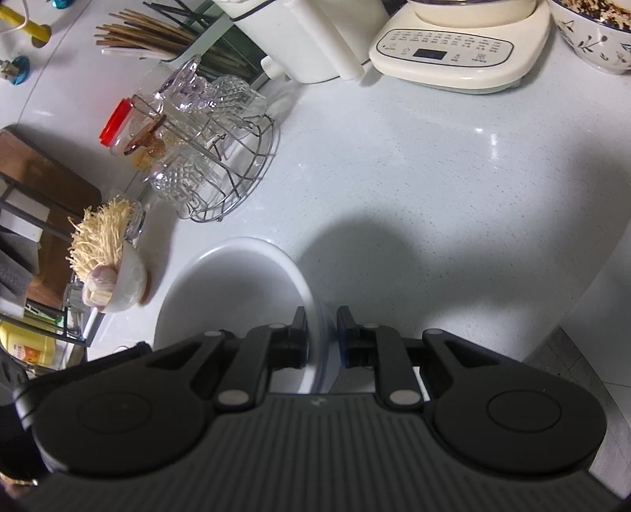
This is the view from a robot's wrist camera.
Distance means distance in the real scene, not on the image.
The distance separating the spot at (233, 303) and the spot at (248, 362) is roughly 11 cm.
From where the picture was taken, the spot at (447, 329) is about 16 cm away.
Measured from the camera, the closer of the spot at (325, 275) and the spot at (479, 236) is the spot at (479, 236).
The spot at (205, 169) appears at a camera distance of 29 cm.
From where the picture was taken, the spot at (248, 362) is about 7 cm away.
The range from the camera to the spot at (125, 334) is 39 cm.
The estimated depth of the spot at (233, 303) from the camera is 18 cm.
